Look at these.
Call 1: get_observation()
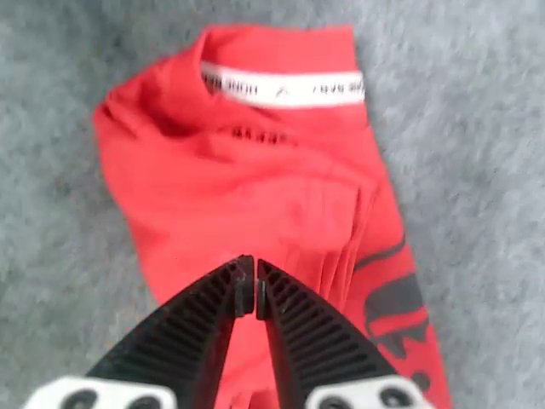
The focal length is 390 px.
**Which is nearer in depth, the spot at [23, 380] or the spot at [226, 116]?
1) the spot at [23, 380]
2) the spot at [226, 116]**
2

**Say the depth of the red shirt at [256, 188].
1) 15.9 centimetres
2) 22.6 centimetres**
1

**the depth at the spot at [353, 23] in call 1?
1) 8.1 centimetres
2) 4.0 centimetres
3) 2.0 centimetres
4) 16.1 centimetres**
4

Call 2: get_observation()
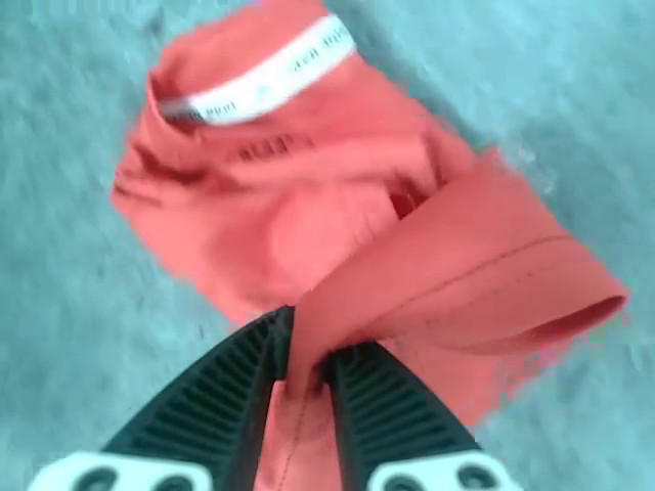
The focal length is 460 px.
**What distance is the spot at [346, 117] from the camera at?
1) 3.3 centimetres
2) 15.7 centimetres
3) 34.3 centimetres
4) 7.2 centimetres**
2

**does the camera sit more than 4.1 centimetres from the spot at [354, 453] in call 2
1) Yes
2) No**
1

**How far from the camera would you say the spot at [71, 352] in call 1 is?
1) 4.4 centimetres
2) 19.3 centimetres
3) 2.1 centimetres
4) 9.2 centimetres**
2

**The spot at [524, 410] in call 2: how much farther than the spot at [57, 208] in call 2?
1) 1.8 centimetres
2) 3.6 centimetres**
2

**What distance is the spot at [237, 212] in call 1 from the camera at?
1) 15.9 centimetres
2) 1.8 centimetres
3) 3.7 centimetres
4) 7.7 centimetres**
1

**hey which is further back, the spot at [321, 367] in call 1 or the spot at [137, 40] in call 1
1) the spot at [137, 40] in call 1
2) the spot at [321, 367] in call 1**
1

